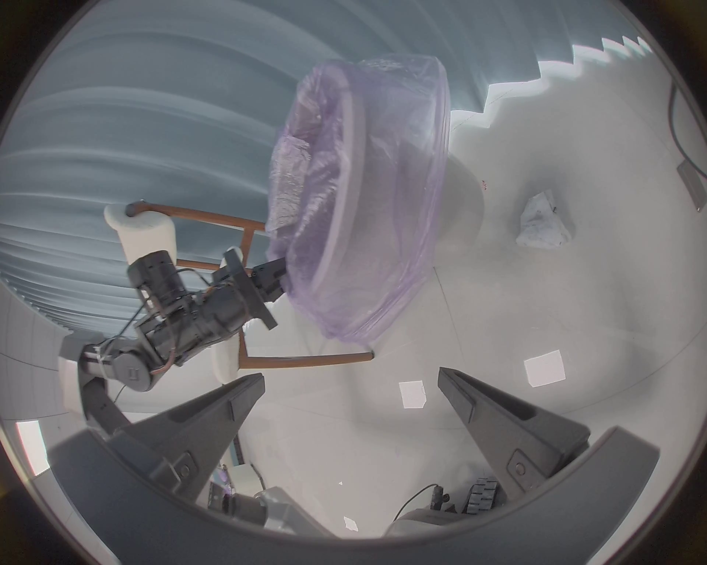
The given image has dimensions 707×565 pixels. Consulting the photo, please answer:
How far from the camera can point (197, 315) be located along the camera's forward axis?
0.566 feet

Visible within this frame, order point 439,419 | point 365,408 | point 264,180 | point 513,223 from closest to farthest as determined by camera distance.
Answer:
point 513,223 < point 439,419 < point 264,180 < point 365,408

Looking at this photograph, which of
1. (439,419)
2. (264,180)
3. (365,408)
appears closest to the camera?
(439,419)

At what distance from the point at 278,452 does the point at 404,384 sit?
1.287m

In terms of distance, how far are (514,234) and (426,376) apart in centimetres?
41.2

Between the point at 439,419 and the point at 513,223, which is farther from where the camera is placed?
the point at 439,419

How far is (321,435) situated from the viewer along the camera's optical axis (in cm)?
73.5

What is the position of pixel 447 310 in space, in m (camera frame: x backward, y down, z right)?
(-0.449, 0.068, 0.239)

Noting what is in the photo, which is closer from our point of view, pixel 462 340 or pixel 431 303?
pixel 462 340

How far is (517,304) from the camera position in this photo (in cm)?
32.7

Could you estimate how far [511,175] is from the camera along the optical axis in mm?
341

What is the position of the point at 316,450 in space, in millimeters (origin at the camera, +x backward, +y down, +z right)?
(-746, 825, -180)

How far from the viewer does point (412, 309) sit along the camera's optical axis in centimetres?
52.4

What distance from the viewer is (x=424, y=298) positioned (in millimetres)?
498

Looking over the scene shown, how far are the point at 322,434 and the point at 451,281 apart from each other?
842 millimetres

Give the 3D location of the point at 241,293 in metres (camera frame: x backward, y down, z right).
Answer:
(-0.196, 0.011, -0.124)

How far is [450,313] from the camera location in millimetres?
440

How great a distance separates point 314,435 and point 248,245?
35.45 inches

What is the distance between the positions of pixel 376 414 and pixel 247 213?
81.6 cm

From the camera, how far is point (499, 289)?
1.180 feet

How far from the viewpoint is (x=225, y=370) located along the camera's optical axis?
328mm

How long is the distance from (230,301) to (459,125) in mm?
743

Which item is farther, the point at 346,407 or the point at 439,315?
the point at 346,407
